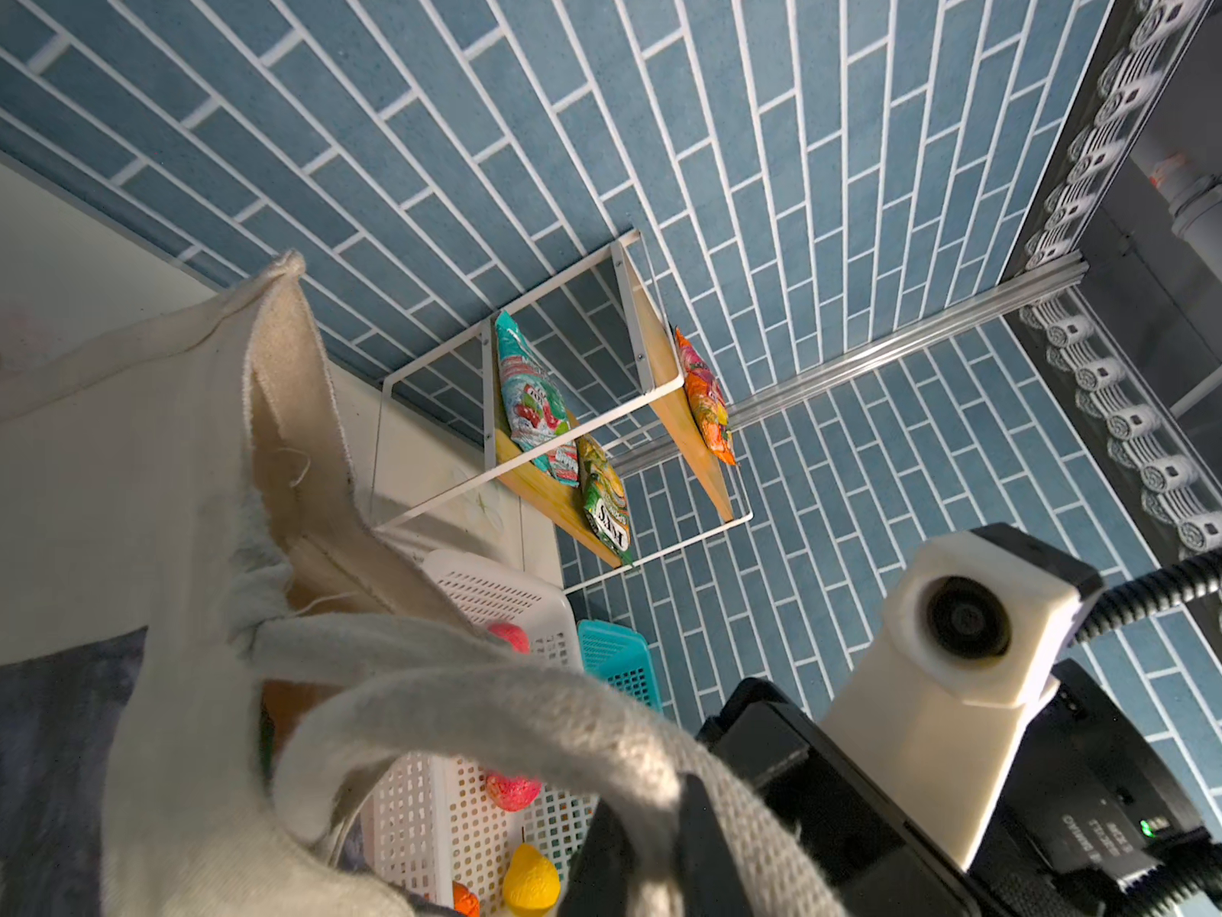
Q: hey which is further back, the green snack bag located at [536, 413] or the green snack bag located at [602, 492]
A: The green snack bag located at [602, 492].
